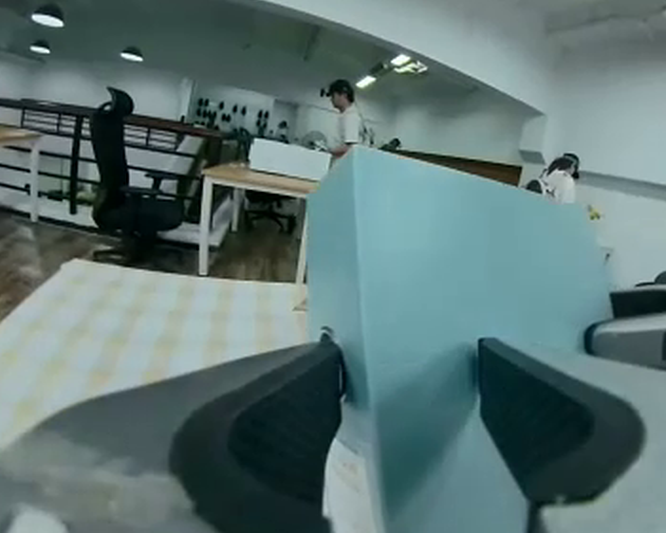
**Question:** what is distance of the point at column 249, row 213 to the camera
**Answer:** It's about 345 cm away.

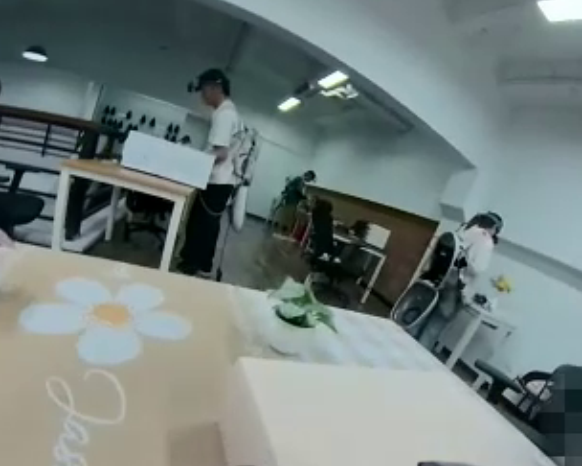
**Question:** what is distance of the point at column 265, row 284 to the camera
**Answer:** It's about 298 cm away.

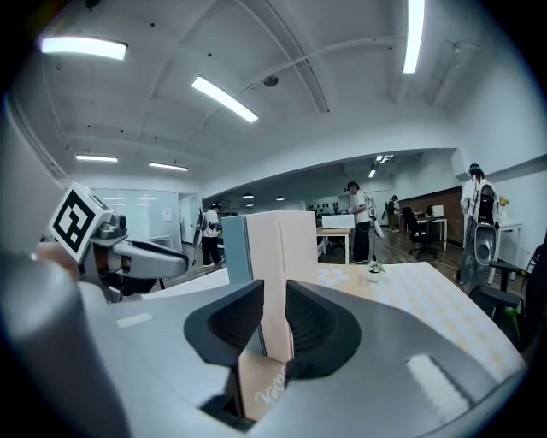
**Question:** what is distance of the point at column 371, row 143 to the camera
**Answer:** It's about 193 cm away.

